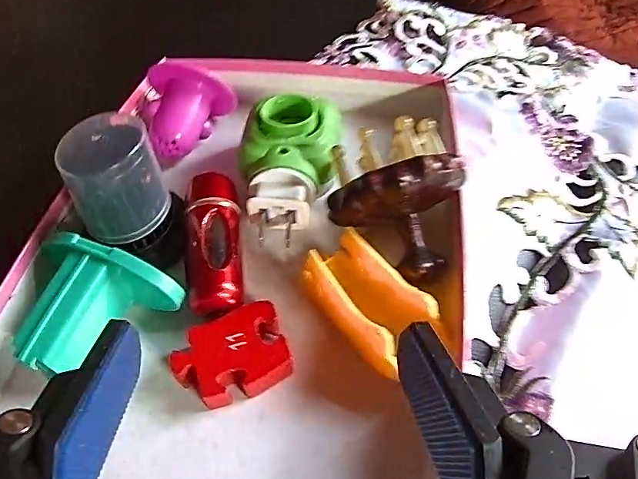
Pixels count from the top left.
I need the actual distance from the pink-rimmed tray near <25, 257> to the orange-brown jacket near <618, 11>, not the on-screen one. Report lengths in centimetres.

69.9 centimetres

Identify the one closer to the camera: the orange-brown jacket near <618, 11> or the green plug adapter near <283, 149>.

the green plug adapter

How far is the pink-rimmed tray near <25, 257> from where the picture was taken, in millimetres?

198 millimetres

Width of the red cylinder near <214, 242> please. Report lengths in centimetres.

2.3 centimetres

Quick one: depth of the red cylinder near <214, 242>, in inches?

8.0 inches

